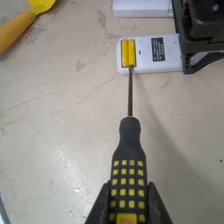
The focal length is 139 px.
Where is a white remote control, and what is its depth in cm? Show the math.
Position in the image: (154, 54)
Opposite edges: (147, 36), (150, 72)
Apparent span = sqrt((150 - 147)^2 + (72 - 36)^2) = 36 px
True span ≈ 5.1 cm
Distance from the camera = focal length * true span / apparent span = 139 * 5.1 / 36 = 19.7 cm
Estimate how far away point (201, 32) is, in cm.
11.0
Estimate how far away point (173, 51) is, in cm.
19.5
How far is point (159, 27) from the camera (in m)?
0.232
